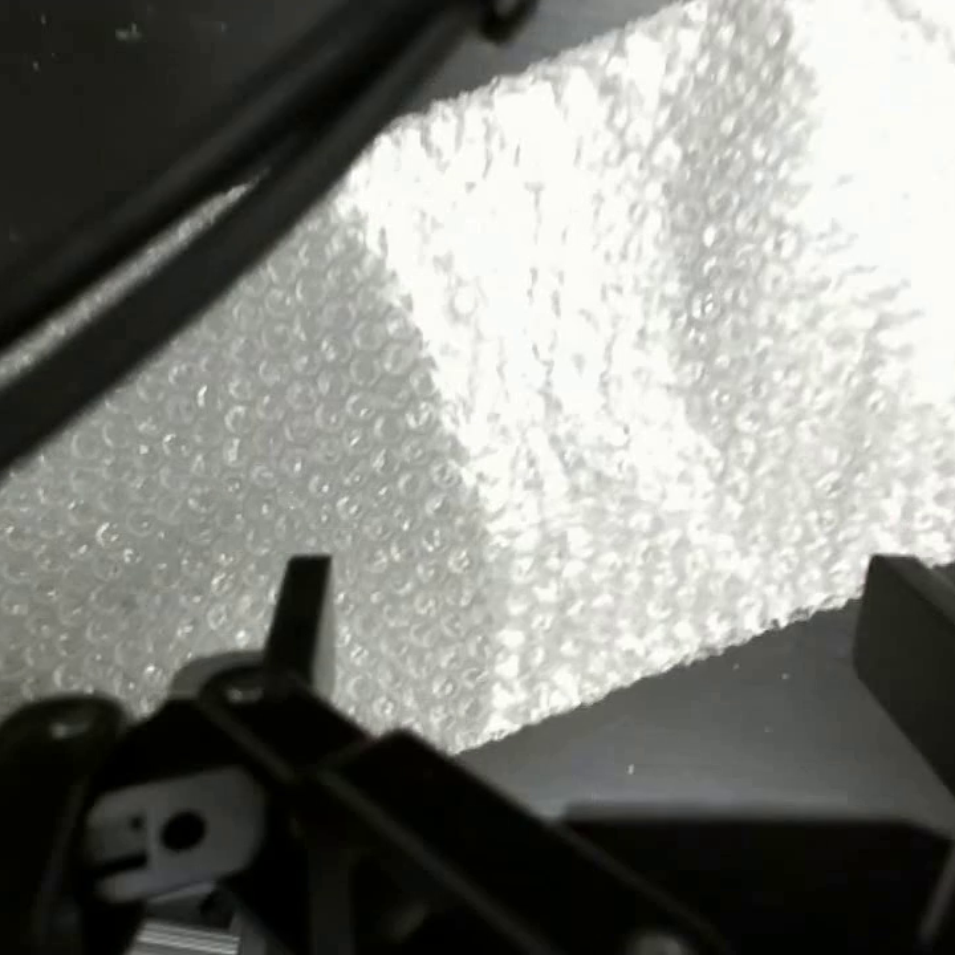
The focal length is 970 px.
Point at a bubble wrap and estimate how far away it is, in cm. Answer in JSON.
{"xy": [758, 303], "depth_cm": 34.3}
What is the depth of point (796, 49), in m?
0.332
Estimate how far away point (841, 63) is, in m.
0.334
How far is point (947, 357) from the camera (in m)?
0.350
